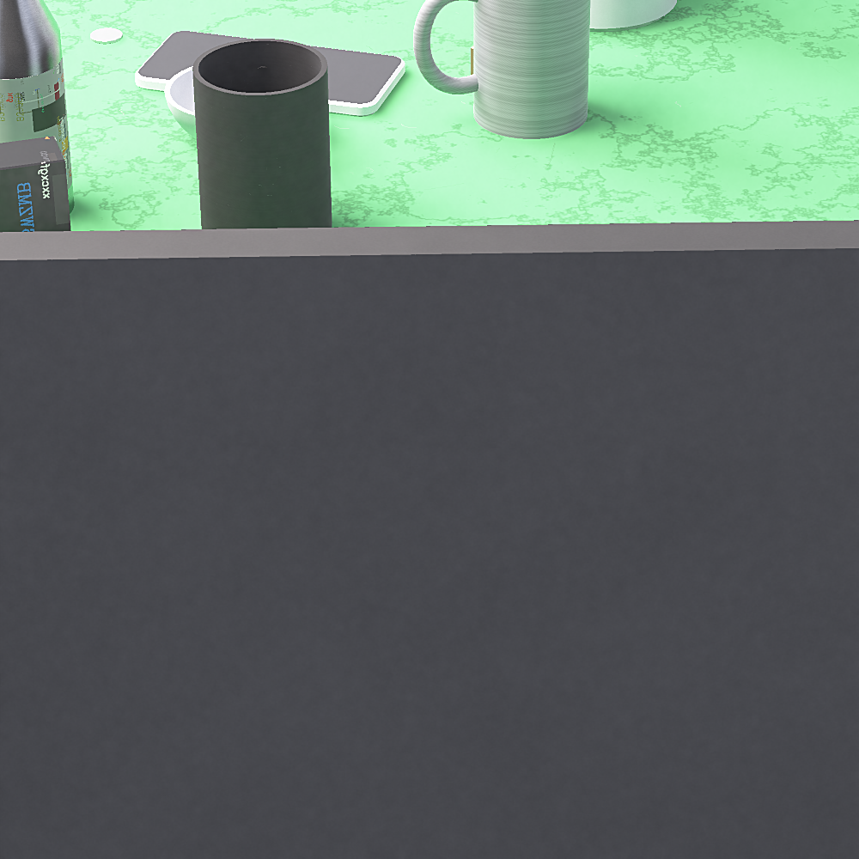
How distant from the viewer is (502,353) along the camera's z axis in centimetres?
96.7

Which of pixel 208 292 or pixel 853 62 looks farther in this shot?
pixel 853 62

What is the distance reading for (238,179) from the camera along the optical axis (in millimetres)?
1475

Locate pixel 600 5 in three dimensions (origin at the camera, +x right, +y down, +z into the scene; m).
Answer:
(0.104, -0.260, 1.737)

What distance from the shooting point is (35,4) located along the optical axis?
4.873ft

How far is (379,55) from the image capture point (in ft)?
5.589

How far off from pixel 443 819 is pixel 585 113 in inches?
26.00

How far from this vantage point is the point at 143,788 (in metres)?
1.065

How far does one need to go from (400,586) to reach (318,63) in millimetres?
536

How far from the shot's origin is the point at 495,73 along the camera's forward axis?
1.611 meters

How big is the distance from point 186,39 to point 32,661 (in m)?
0.764

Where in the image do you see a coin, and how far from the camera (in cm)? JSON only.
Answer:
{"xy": [106, 35], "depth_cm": 174.6}

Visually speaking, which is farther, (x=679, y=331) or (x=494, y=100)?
(x=494, y=100)

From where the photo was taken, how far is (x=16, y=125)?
4.929ft

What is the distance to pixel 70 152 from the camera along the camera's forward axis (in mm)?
1614

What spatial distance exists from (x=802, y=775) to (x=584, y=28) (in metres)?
0.650

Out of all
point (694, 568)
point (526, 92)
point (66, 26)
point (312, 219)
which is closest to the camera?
point (694, 568)

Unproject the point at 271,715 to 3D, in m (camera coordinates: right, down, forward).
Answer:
(-0.059, 0.106, 1.048)
